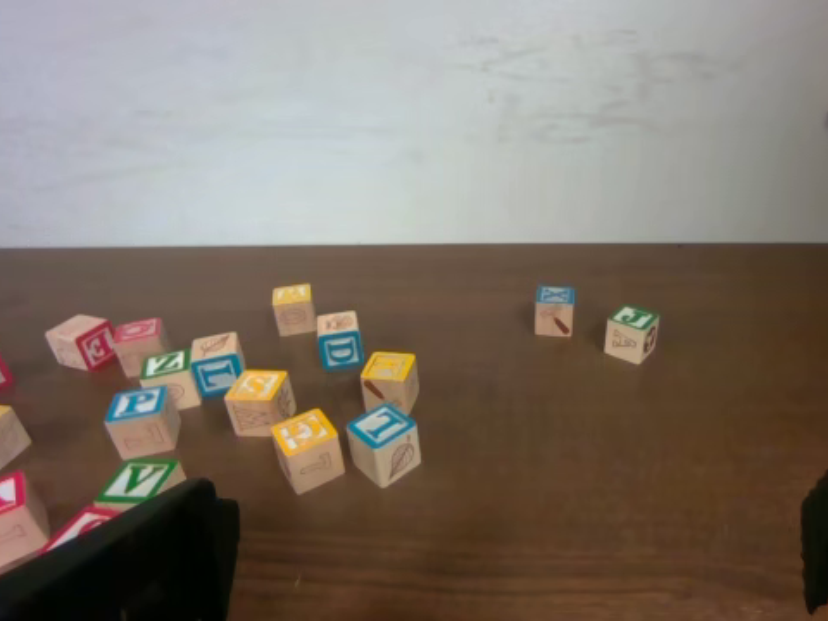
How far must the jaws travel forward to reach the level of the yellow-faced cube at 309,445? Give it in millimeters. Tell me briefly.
179 millimeters from the fingertips.
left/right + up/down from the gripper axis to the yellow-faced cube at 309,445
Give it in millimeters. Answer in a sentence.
Shift 104 millimeters left and 128 millimeters down.
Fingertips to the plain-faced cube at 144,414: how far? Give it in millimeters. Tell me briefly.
About 323 millimeters from the plain-faced cube at 144,414.
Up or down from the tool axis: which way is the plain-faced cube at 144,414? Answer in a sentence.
You'd move down.
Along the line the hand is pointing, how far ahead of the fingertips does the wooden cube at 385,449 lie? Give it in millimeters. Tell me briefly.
Approximately 180 millimeters.
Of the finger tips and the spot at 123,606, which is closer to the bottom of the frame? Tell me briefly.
The spot at 123,606 is closer to the bottom edge than the finger tips.
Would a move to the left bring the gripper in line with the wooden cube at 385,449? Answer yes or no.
yes
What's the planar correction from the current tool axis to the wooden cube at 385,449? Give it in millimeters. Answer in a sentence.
Move the gripper 62 millimeters left and 130 millimeters down.
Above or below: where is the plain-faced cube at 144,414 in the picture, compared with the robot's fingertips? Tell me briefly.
In the picture, the plain-faced cube at 144,414 is above the robot's fingertips.
